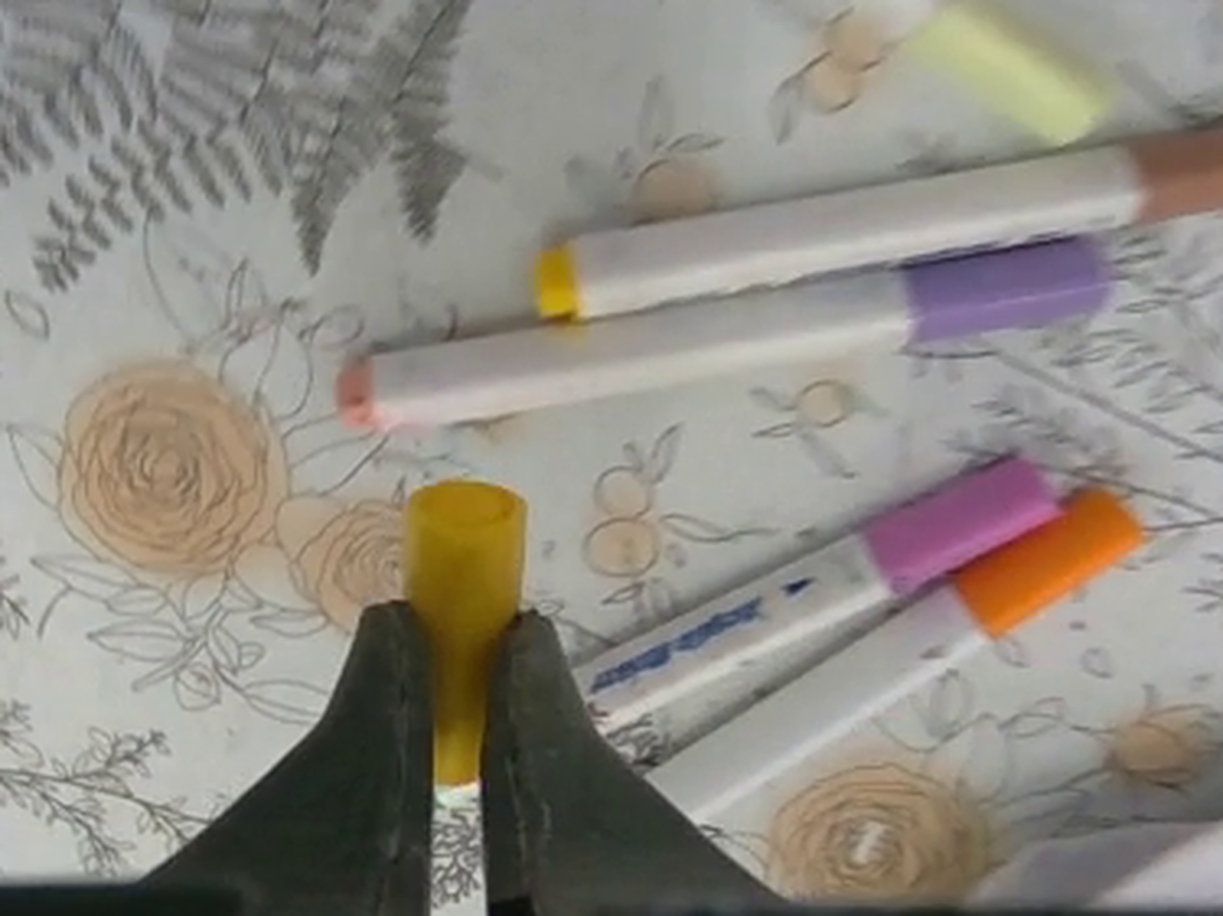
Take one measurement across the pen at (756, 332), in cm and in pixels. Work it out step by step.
Actual span: about 12.2 cm
Endpoints: (341, 401), (1107, 274)
Span in pixels = sqrt((1107 - 341)^2 + (401 - 274)^2) = 776 px
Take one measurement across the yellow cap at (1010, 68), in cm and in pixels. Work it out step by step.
Actual span: about 3.0 cm
Endpoints: (929, 18), (1095, 122)
Span in pixels = sqrt((1095 - 929)^2 + (122 - 18)^2) = 196 px
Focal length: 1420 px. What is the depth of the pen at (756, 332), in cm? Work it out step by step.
Distance = focal length * actual span / span in pixels = 1420 * 12.2 / 776 = 22.3 cm
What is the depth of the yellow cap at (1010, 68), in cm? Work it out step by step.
Distance = focal length * actual span / span in pixels = 1420 * 3.0 / 196 = 21.7 cm
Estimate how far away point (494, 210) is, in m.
0.230
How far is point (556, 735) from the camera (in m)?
0.105
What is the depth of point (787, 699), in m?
0.248
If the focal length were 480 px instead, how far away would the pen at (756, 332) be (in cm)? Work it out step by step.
Distance = focal length * actual span / span in pixels = 480 * 12.2 / 776 = 7.5 cm
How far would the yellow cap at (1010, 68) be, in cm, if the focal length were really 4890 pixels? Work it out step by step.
Distance = focal length * actual span / span in pixels = 4890 * 3.0 / 196 = 74.8 cm
